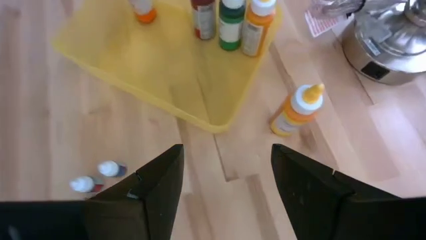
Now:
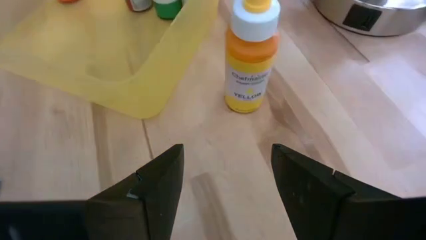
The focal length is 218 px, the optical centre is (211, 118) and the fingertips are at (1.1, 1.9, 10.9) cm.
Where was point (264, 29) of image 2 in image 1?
[312, 111]
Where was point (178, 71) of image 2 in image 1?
[238, 99]
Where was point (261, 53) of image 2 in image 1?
[305, 119]
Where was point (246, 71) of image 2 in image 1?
[293, 123]
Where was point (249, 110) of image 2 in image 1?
[285, 135]
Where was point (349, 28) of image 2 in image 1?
[364, 74]
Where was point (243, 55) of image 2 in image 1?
[295, 118]
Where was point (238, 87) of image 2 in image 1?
[284, 127]
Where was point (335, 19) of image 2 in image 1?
[356, 65]
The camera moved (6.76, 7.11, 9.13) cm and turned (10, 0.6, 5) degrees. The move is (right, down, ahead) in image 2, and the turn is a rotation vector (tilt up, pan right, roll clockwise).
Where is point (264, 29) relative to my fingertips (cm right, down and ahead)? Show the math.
Same point in image 1: (312, 111)
Lens distortion: small
With the camera's turn undone = (312, 111) rotated by (-10, -0.6, -5) degrees = (311, 140)
Disparity in y = 140 − 29 = 111 px
Pixels from centre = 140 − 118 = 22 px
Depth = (focal length × move down − pixels from centre × move ahead) ÷ disparity = (218 × 7.11 − 22 × 9.13) ÷ 111 = (1549.98 − 200.86) ÷ 111 = 1349.12 ÷ 111 = 12.2 cm
Right of the camera = (x − centre x) × depth ÷ focal length = (264 − 211) × 12.2 ÷ 218 = 3.0 cm
Down from the camera = (y − centre y) × depth ÷ focal length = (29 − 118) × 12.2 ÷ 218 = -5.0 cm
From the fingertips = (right, down, depth) − fingertips = (3.0, -5.0, 12.2) − (1.1, 1.9, 10.9) = (1.9, -6.9, 1.3) cm
Between the fingers? no
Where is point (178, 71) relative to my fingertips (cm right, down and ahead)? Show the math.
Same point in image 1: (238, 99)
Lens distortion: small
With the camera's turn undone = (238, 99) rotated by (-10, -0.6, -5) degrees = (236, 135)
Disparity in y = 135 − 71 = 64 px
Pixels from centre = 135 − 118 = 17 px
Depth = (focal length × move down − pixels from centre × move ahead) ÷ disparity = (218 × 7.11 − 17 × 9.13) ÷ 64 = (1549.98 − 155.21) ÷ 64 = 1394.77 ÷ 64 = 21.8 cm
Right of the camera = (x − centre x) × depth ÷ focal length = (178 − 211) × 21.8 ÷ 218 = -3.3 cm
Down from the camera = (y − centre y) × depth ÷ focal length = (71 − 118) × 21.8 ÷ 218 = -4.7 cm
From the fingertips = (right, down, depth) − fingertips = (-3.3, -4.7, 21.8) − (1.1, 1.9, 10.9) = (-4.4, -6.6, 10.9) cm
Between the fingers? no
